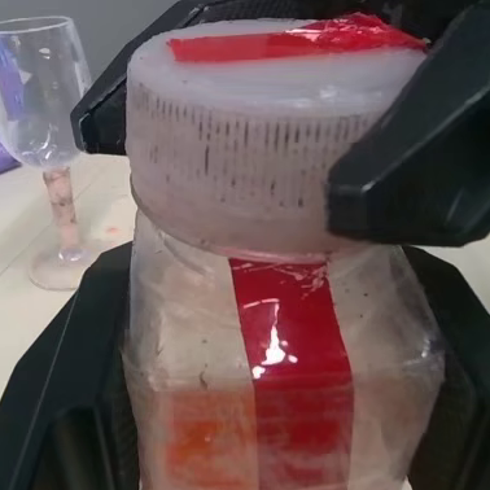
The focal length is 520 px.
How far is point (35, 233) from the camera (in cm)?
42.1
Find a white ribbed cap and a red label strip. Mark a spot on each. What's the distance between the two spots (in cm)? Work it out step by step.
White ribbed cap: at (233, 143), depth ≈ 5.5 cm
Red label strip: at (302, 380), depth ≈ 5.7 cm
Offset across the image ≈ 2.7 cm
Depth offset = 5.7 - 5.5 = 0.2 cm
Distance = √(offset across the image² + depth offset²) = √(2.7² + 0.2²) = 2.7 cm
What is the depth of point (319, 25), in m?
0.068
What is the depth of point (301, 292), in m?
0.061
